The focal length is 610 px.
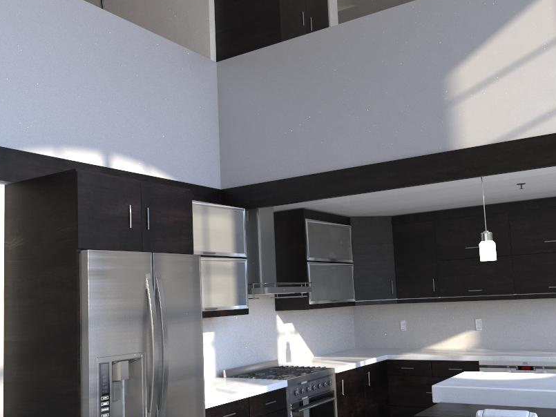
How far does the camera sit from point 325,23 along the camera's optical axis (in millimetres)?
5663

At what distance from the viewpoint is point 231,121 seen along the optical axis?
5.11 m

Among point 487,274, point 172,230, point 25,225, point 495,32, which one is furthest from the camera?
point 487,274

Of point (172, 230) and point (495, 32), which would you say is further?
point (495, 32)

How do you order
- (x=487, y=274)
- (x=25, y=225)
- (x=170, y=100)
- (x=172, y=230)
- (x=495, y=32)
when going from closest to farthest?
(x=25, y=225), (x=172, y=230), (x=495, y=32), (x=170, y=100), (x=487, y=274)

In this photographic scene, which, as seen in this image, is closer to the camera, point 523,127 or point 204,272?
point 523,127

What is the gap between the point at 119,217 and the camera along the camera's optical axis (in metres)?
3.34

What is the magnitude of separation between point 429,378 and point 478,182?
2048 mm

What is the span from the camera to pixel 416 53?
13.9 ft

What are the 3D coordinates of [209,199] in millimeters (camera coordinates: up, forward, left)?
(68, 4922, 547)

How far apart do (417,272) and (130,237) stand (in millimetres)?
3586

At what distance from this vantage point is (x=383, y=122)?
4.34 meters

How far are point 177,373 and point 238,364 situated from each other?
64.6 inches

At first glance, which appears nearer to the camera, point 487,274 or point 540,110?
point 540,110

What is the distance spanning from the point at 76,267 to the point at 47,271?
230mm

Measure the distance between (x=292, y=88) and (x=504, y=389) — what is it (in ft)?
8.91

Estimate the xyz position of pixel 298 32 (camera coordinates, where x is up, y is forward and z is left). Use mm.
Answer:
(1480, 5217, -176)

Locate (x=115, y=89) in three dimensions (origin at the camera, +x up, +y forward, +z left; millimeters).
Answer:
(817, 4258, 1114)

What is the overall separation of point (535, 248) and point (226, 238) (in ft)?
9.59

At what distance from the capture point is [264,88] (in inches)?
195

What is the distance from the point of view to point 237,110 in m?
5.08

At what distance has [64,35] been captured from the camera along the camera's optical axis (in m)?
3.95

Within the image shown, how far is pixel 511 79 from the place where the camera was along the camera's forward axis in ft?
12.7
